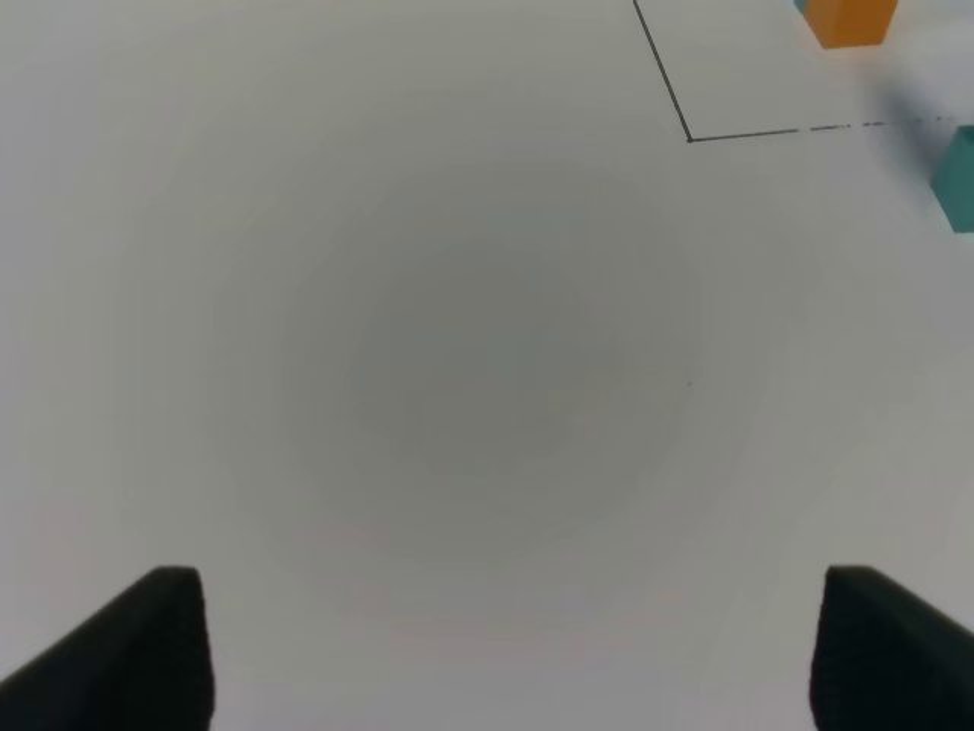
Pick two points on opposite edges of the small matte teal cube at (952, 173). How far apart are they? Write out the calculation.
Real span ~ 5.0 cm
Opposite edges: (952, 137), (952, 229)
Apparent span = 229 - 137 = 92 px
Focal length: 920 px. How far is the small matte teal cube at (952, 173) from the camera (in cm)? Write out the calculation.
Depth = focal length * real span / apparent span = 920 * 5.0 / 92 = 50.0 cm
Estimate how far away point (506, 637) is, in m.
0.35
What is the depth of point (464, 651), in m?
0.35
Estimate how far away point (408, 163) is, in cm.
51.9
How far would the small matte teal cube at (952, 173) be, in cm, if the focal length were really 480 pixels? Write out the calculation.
Depth = focal length * real span / apparent span = 480 * 5.0 / 92 = 26.1 cm
